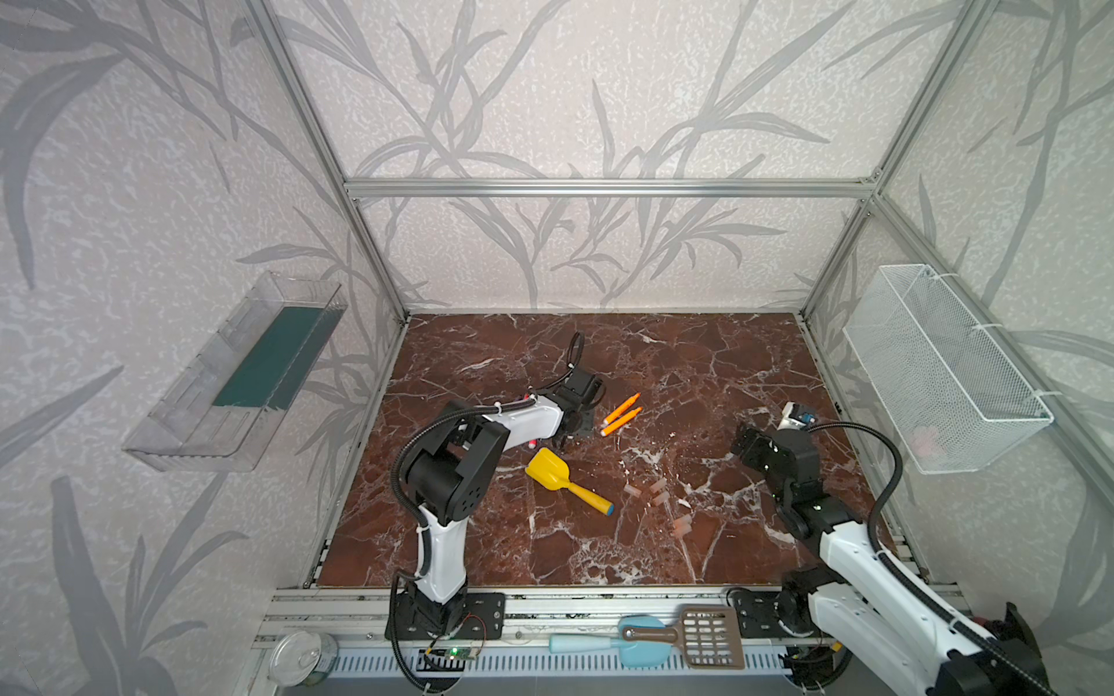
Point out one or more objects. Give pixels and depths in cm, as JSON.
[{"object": "aluminium cage frame", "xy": [399, 306], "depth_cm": 123.5}]
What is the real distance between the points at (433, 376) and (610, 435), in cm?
47.9
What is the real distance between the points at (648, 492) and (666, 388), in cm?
27.6
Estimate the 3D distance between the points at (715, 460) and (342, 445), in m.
0.855
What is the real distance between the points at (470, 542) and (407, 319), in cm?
69.2
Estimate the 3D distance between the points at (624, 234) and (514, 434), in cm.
67.2
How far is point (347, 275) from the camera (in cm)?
102.3
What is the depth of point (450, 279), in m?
1.194
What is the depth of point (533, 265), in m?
1.162
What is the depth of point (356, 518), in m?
0.867
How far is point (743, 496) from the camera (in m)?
0.896
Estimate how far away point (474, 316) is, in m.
1.239
